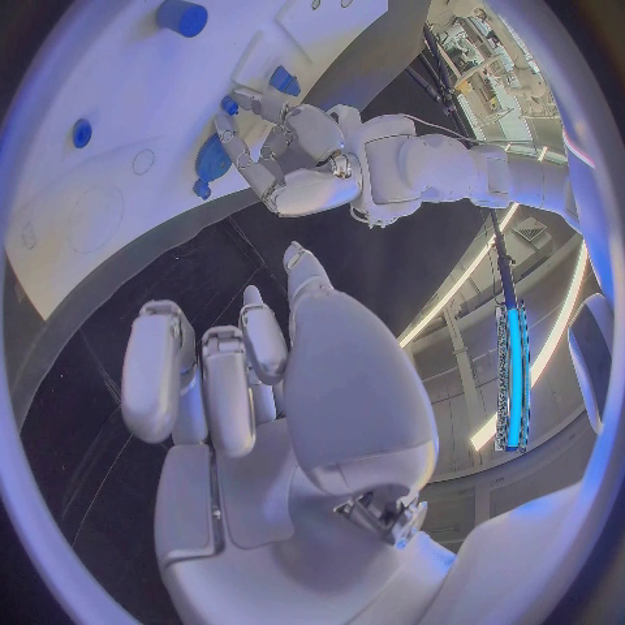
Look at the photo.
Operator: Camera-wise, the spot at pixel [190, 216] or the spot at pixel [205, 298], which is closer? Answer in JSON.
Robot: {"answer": "spot at pixel [190, 216]"}
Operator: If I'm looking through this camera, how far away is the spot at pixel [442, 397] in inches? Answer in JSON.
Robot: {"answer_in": 81.7}
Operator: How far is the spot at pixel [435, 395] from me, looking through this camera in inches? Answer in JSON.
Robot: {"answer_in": 86.3}
